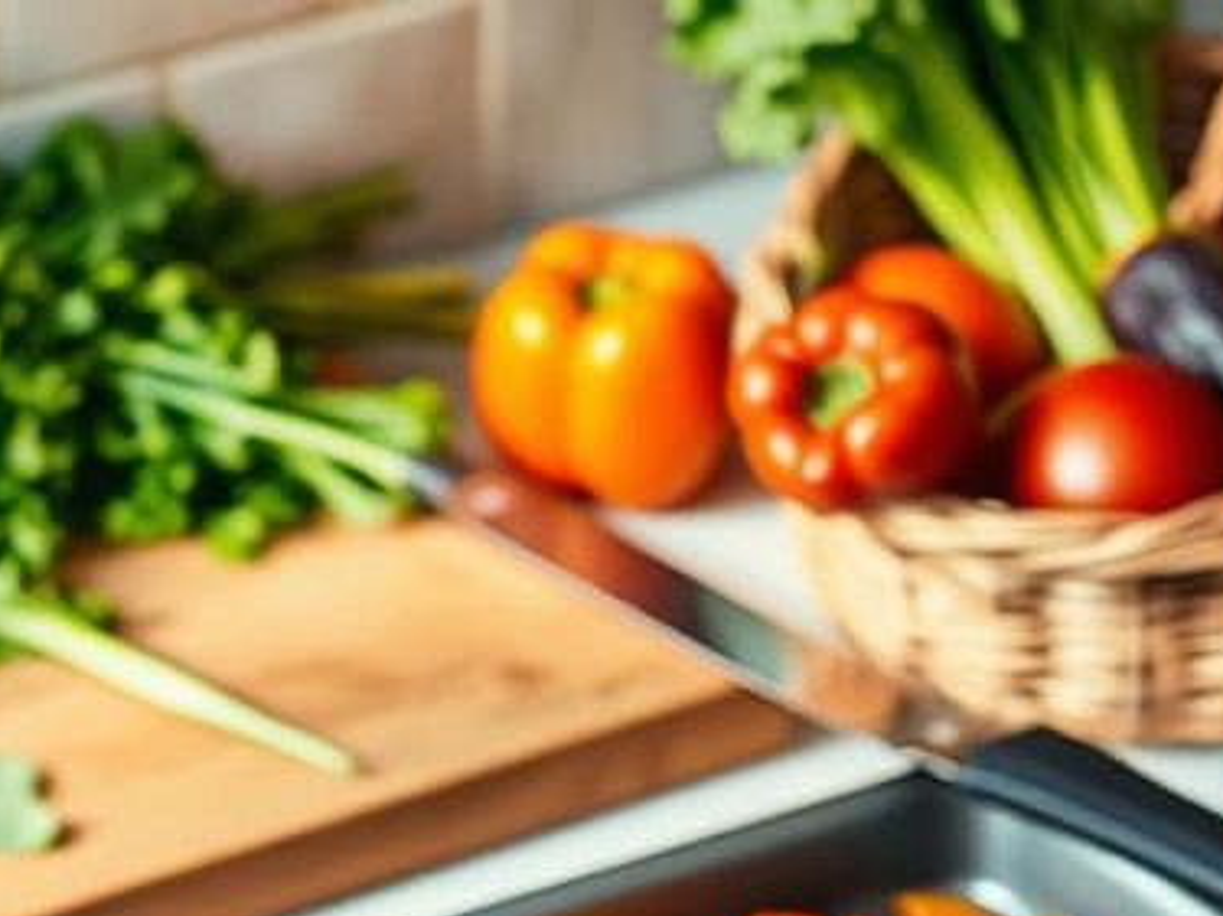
[INFO] depth to the orange bell pepper at (608, 366): 213 cm.
[INFO] the orange bell pepper at (608, 366) width, estimated: 9 cm.
